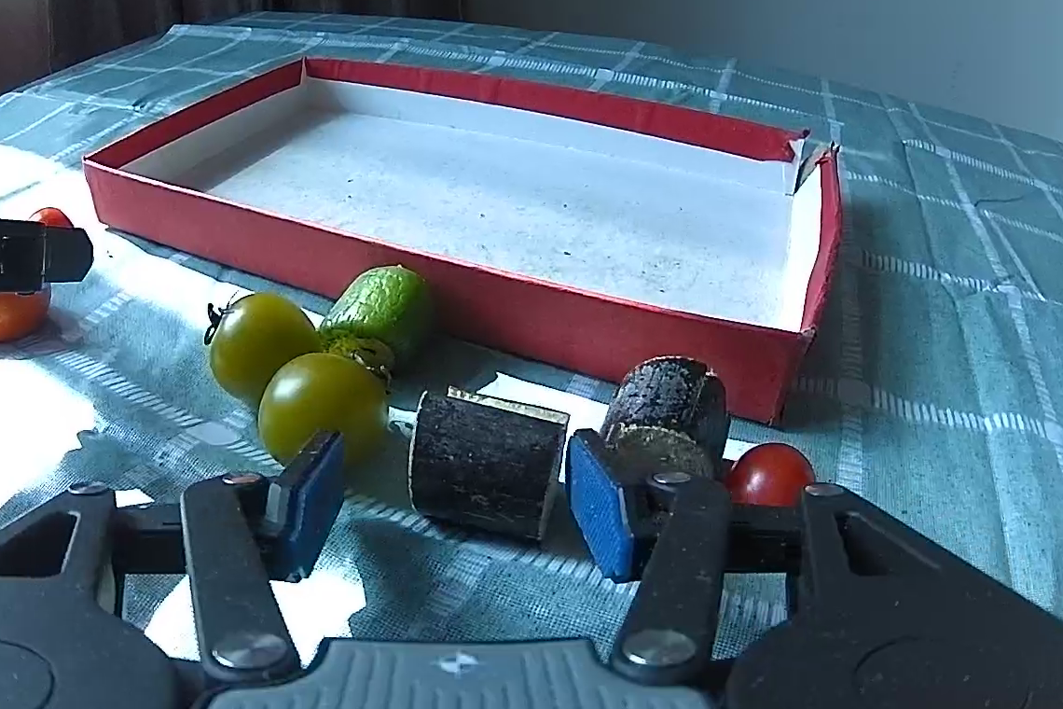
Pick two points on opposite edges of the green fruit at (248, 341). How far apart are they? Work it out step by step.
Real size ≈ 3.3 cm
Opposite edges: (212, 375), (292, 303)
Size in pixels = sqrt((292 - 212)^2 + (375 - 303)^2) = 108 px
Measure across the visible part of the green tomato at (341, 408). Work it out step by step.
Real size ≈ 3.4 cm
Opposite edges: (260, 406), (388, 410)
Size in pixels = sqrt((388 - 260)^2 + (410 - 406)^2) = 128 px
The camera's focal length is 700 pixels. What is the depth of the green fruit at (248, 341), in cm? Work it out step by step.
Depth = focal length * real size / size in pixels = 700 * 3.3 / 108 = 21.4 cm
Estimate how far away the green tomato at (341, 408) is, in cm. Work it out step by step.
Depth = focal length * real size / size in pixels = 700 * 3.4 / 128 = 18.6 cm
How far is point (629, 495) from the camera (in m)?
0.094
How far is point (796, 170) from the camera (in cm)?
33.0
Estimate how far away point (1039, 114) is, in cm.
75.9
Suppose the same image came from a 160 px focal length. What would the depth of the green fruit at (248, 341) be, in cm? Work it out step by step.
Depth = focal length * real size / size in pixels = 160 * 3.3 / 108 = 4.9 cm
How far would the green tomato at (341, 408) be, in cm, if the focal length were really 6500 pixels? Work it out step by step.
Depth = focal length * real size / size in pixels = 6500 * 3.4 / 128 = 172.7 cm
